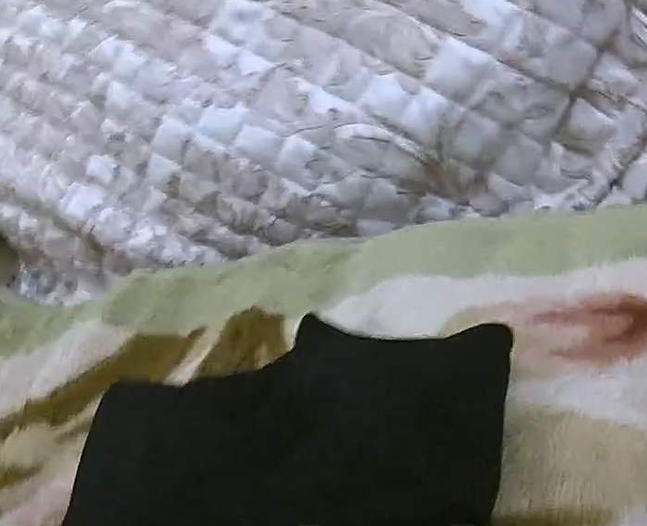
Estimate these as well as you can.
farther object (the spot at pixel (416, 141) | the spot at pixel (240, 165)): spot at pixel (240, 165)
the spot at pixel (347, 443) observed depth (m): 0.191
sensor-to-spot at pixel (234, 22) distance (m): 0.380
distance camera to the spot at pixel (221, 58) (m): 0.389
